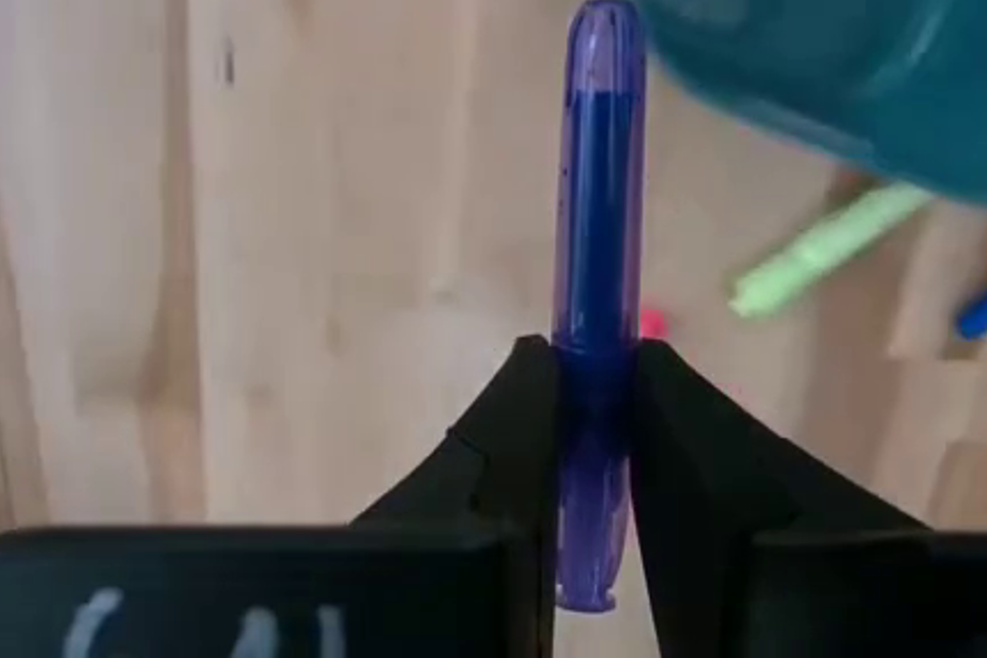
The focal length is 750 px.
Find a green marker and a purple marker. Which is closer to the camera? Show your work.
Green marker: at (889, 202), depth ≈ 26.0 cm
Purple marker: at (600, 221), depth ≈ 8.8 cm
Depths: 8.8 < 26.0
Answer: purple marker
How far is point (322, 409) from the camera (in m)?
0.27
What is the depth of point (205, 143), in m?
0.23
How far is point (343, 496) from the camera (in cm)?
28.8
